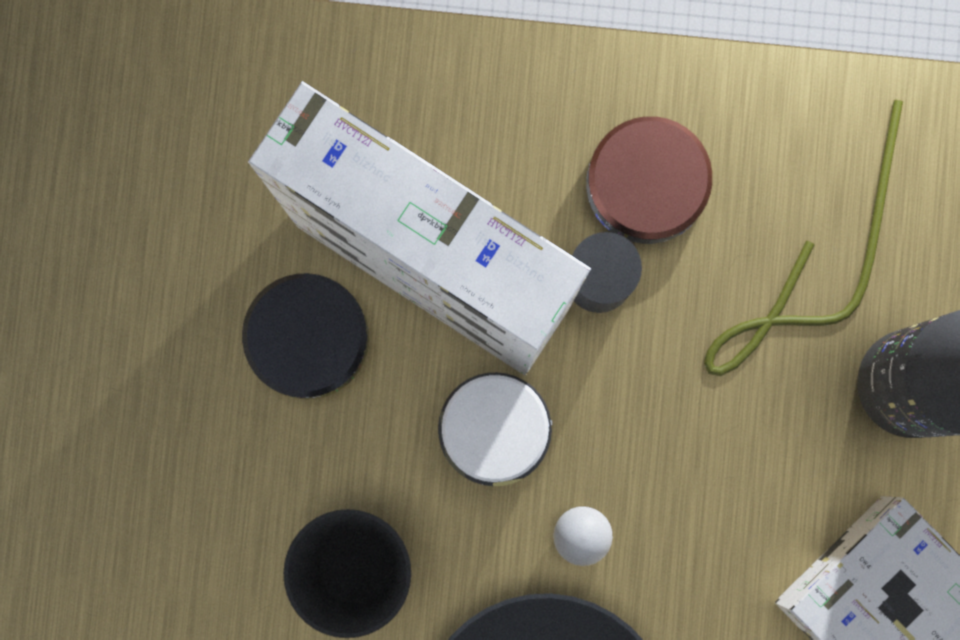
### What is the depth value of the cup at [347, 573]? [m]
1.28

### Measure how far the cylinder at [607, 271] and the can at [305, 336] are from each other. [m]
0.21

### Quick one: depth of the cylinder at [607, 271]? [m]
1.23

### How far from the cup at [347, 573] is the spot at pixel [900, 626]? [m]
0.37

### I'm wondering how far the spot at pixel [690, 221] is from the spot at pixel [611, 272]. [m]
0.08

### If you stretched a string from the spot at pixel [426, 11] straight to the spot at pixel [737, 363], how long would it be? [m]
0.33

### I want to know how far the can at [305, 336] is from the camera. [m]
1.26

### Tell me the distance from the viewpoint to the spot at pixel [910, 421]. [m]
1.19

